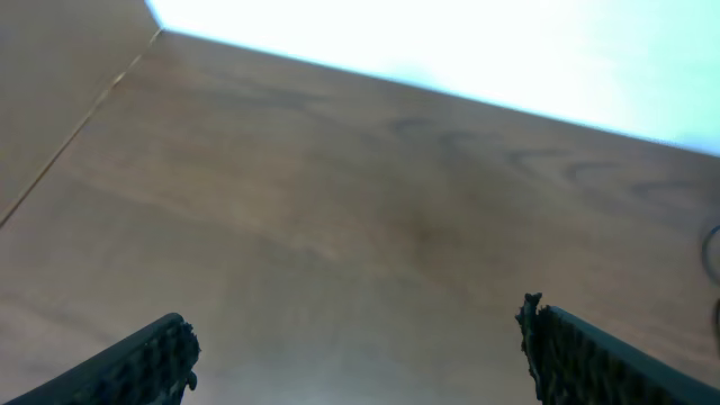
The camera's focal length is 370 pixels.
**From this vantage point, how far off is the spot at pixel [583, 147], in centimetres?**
60.9cm

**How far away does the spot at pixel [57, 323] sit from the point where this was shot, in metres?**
0.494m

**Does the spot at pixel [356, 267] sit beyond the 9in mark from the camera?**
Yes

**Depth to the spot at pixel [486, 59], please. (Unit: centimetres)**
58.4cm

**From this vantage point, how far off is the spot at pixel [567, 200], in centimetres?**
56.5cm

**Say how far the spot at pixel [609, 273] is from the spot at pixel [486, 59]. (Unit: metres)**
0.371m

